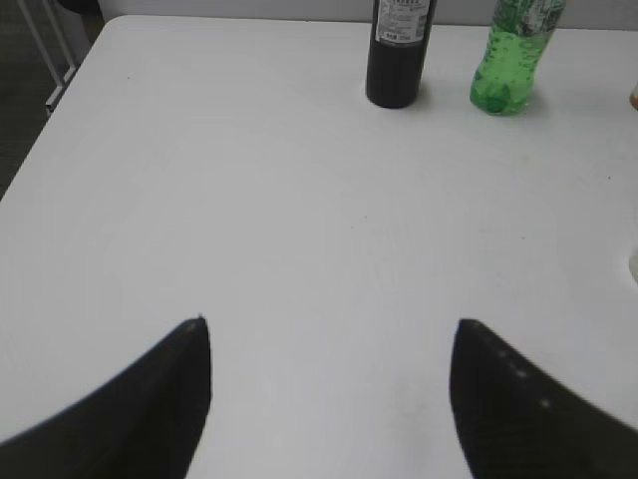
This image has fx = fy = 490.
What distance lies between the green bottle and the tips of the gripper (centimetres)? Just the number.
Answer: 44.1
